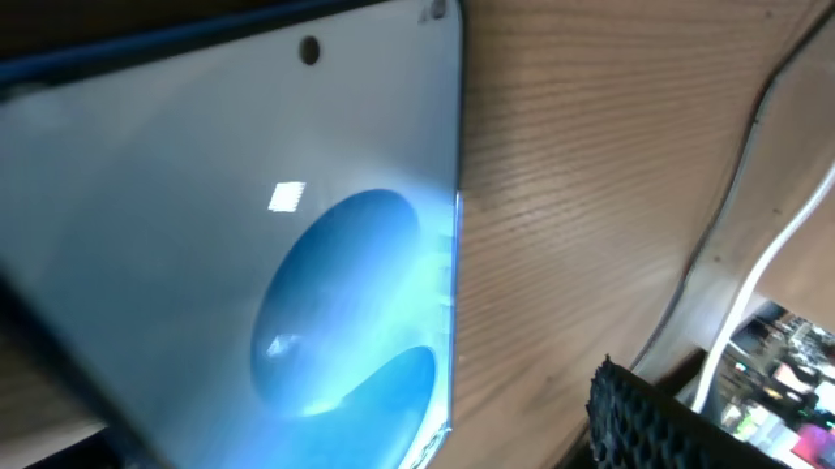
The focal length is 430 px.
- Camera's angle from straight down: 49 degrees
